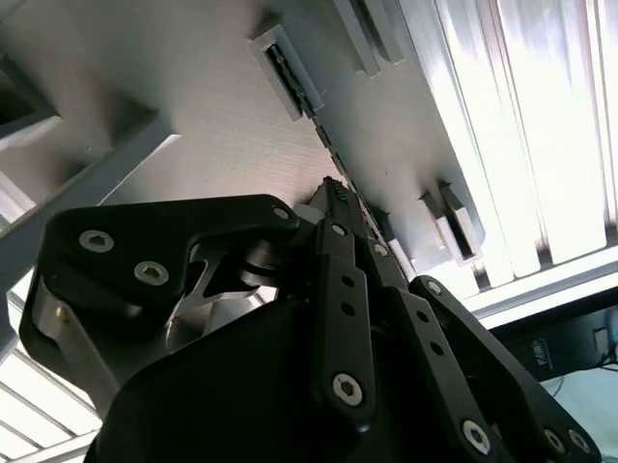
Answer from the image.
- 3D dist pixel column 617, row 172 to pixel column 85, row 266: 0.251 m
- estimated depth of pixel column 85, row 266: 0.071 m
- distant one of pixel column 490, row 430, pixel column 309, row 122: Pixel column 309, row 122
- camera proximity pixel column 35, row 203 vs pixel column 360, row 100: Pixel column 360, row 100
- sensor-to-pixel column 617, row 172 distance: 0.205 m
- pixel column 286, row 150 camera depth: 0.192 m
